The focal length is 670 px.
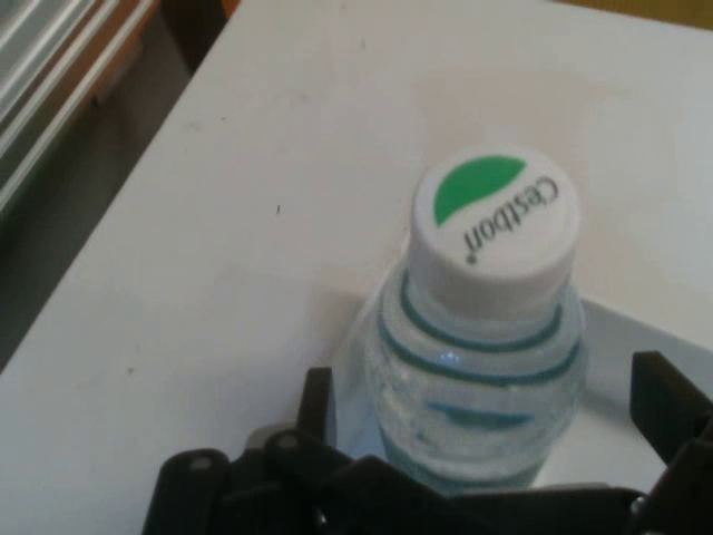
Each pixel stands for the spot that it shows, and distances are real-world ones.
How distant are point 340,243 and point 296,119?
88 mm

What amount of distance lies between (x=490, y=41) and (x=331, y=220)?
15.3 centimetres

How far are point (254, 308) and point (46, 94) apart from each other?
25.5cm

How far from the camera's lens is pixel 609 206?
0.345 meters

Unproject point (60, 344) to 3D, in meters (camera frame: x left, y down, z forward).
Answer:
(0.145, 0.038, 0.333)

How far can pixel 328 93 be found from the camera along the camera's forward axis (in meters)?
0.398

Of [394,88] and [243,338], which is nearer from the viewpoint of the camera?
[243,338]

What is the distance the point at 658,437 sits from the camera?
0.153 meters

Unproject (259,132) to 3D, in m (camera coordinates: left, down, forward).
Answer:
(0.056, -0.078, 0.388)

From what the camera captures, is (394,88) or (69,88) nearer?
(394,88)

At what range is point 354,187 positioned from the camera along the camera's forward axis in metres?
0.364

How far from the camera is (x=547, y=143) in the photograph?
0.367 m

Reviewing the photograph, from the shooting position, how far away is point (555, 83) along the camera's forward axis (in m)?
0.387

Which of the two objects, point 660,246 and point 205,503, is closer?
point 205,503

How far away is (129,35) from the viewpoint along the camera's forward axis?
1.770ft

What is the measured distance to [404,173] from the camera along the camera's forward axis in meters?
0.366

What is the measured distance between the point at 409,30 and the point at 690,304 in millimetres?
228
